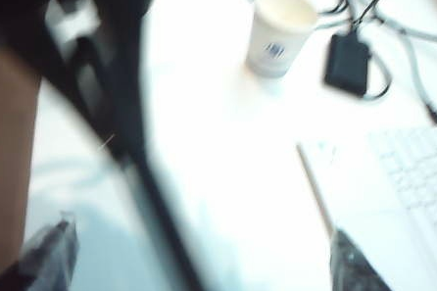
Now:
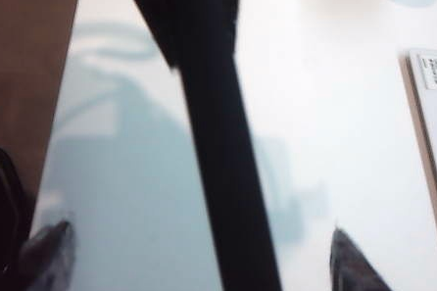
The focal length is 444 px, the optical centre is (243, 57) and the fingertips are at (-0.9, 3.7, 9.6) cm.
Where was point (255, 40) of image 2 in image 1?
[179, 148]
